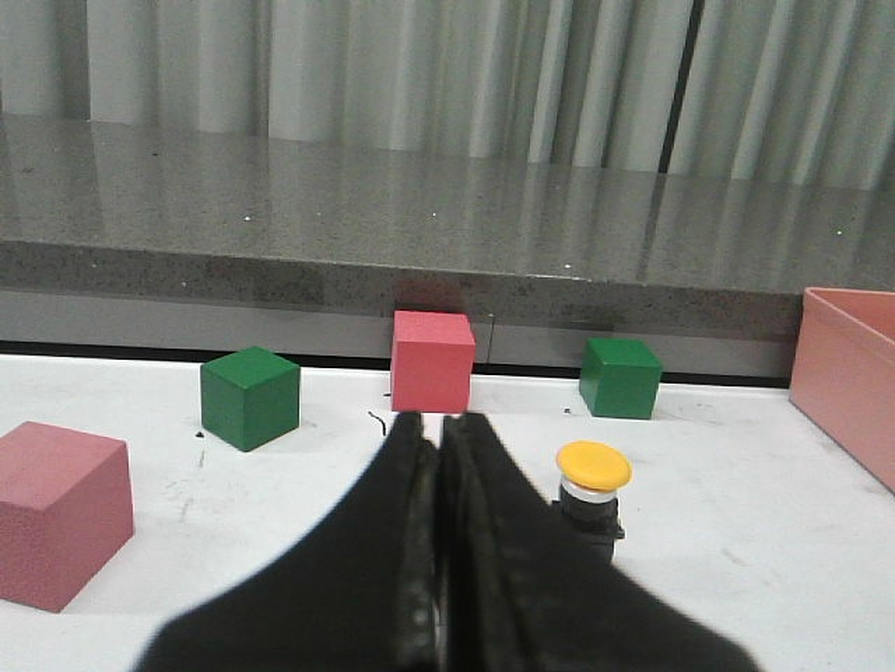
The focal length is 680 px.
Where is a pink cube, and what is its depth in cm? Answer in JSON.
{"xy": [66, 507], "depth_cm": 32.0}
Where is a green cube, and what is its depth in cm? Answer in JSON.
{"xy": [249, 385], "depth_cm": 44.8}
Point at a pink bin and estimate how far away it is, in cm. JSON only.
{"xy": [843, 371], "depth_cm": 53.7}
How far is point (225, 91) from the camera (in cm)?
111.1
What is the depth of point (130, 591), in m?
0.34
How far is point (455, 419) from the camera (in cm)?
11.8
